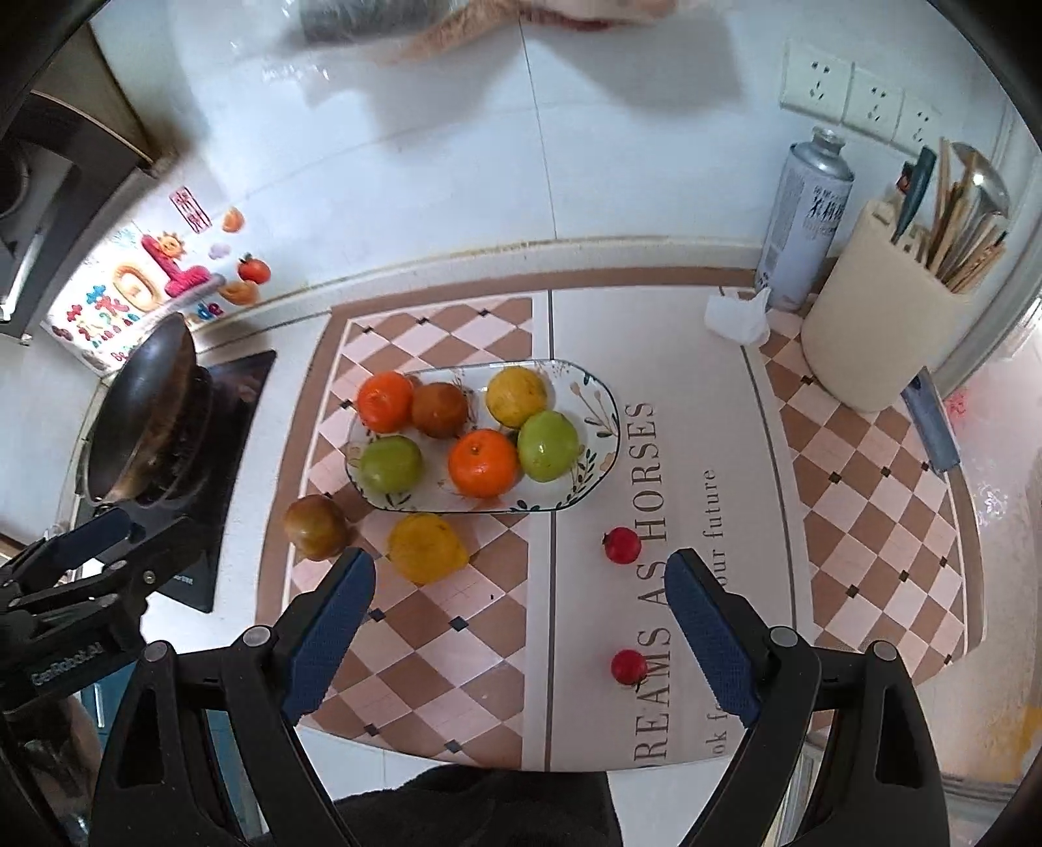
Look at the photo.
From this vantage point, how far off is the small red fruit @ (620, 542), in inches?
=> 12.6in
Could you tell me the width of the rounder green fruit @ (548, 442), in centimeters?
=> 5.3cm
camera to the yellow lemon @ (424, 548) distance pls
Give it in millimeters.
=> 314mm
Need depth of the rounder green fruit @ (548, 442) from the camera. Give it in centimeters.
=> 33.4cm
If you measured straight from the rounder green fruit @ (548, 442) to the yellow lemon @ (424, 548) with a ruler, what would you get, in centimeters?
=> 13.4cm
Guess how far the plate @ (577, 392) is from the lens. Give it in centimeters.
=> 39.8cm
